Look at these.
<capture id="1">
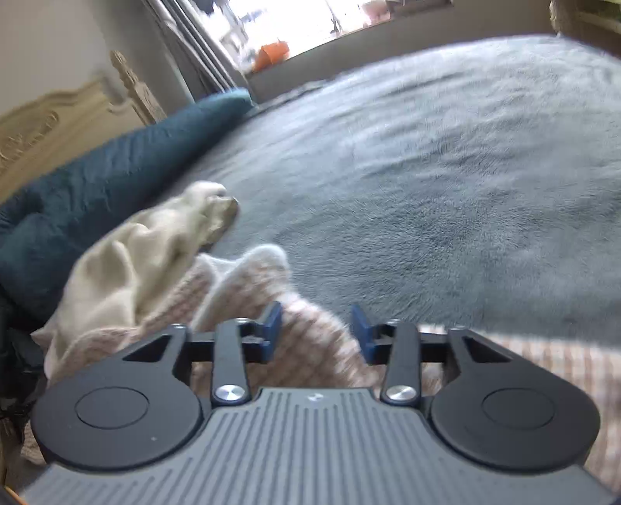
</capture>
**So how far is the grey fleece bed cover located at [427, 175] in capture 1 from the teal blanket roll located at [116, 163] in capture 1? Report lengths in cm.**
They're about 91.4 cm apart.

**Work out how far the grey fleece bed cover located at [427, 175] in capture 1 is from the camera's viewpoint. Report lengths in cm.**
Roughly 30.8 cm from the viewpoint.

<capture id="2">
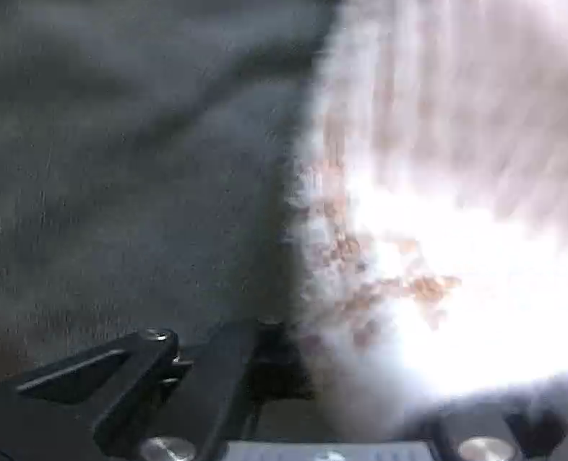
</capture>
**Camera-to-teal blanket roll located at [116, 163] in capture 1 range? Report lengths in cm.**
About 75.6 cm from the camera.

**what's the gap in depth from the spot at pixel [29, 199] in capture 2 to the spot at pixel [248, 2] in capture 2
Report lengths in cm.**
I'd say 3.2 cm.

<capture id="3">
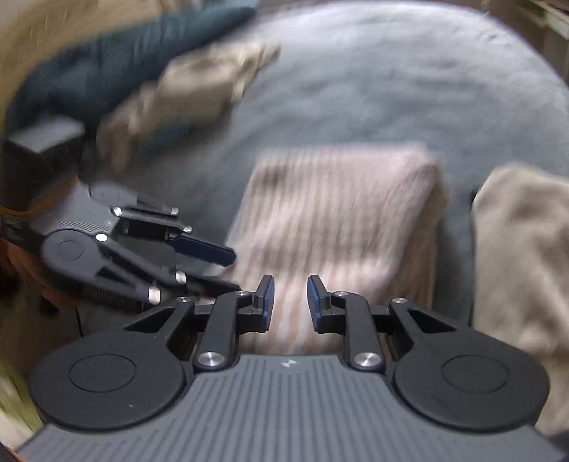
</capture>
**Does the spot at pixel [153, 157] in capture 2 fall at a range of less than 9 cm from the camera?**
no

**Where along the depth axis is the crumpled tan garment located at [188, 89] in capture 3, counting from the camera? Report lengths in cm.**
Looks like 55.2 cm.

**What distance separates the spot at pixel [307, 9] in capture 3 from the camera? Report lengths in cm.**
About 97.3 cm from the camera.

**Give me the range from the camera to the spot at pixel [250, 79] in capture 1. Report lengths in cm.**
162.3 cm, roughly.

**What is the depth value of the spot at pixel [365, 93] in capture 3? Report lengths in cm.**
46.8 cm.

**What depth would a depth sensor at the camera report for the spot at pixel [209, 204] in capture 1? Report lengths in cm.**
The camera is 46.7 cm from the spot at pixel [209, 204] in capture 1.

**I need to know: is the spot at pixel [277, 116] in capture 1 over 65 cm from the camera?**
yes

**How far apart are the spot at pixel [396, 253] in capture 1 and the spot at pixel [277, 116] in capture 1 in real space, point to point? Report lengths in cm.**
Estimated: 76.5 cm.

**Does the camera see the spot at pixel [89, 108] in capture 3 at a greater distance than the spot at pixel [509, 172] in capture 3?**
yes

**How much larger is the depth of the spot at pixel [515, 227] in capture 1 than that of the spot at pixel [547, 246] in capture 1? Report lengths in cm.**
That's about 2.9 cm.

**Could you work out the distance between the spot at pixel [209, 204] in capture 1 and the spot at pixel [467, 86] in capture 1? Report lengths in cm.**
It's about 52.7 cm.

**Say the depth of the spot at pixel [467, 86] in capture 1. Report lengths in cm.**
About 43.5 cm from the camera.

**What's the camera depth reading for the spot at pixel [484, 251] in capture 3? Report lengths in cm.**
Its depth is about 22.4 cm.

